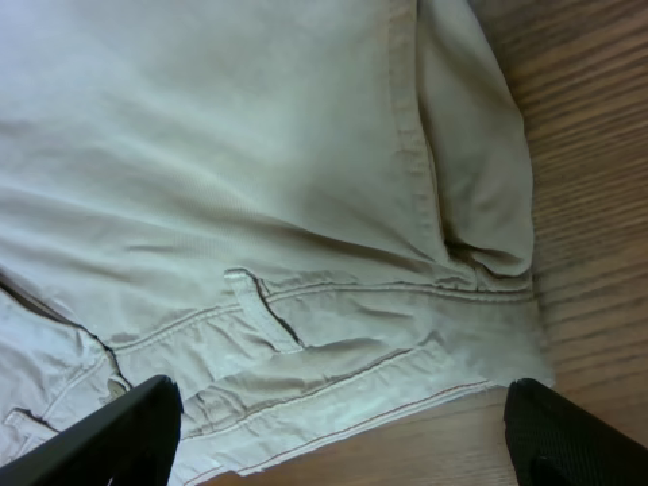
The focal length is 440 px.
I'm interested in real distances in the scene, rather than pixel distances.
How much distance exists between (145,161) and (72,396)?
167 mm

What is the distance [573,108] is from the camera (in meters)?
0.151

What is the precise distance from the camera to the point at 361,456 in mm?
255

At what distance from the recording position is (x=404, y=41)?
5.82 inches

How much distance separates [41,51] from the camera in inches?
7.01

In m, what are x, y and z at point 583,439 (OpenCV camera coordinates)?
(0.040, 0.030, 0.064)

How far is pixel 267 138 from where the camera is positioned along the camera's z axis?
17.6 cm

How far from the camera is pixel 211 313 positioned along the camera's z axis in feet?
0.726

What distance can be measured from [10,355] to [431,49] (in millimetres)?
284

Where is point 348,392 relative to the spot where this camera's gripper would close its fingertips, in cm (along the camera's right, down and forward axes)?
(1.0, 4.3, 13.3)

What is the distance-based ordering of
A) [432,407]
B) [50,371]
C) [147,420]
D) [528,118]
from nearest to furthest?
[147,420]
[528,118]
[432,407]
[50,371]

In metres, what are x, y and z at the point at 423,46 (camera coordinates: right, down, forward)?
(0.034, -0.068, 0.149)

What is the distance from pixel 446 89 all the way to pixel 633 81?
0.206ft

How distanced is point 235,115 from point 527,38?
0.109 m

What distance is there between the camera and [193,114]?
17.8cm

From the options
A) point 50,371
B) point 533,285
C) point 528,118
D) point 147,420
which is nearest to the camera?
point 147,420

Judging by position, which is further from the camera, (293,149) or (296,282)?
(296,282)

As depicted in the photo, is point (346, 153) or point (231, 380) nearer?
point (346, 153)

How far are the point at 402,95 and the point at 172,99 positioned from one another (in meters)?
0.091

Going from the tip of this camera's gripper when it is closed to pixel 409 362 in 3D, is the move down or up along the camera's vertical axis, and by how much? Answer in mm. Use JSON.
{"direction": "down", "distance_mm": 23}

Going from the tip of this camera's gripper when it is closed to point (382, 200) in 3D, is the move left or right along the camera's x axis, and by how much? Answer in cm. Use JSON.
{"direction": "right", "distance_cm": 2.0}

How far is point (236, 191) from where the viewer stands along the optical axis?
0.189m

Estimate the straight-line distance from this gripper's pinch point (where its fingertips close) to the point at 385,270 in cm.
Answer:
10.2

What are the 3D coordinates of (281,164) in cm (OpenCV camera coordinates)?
(-1.7, -3.2, 17.9)

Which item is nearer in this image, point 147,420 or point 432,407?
point 147,420

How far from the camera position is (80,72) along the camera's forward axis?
179 millimetres

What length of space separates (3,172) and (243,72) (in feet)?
0.431
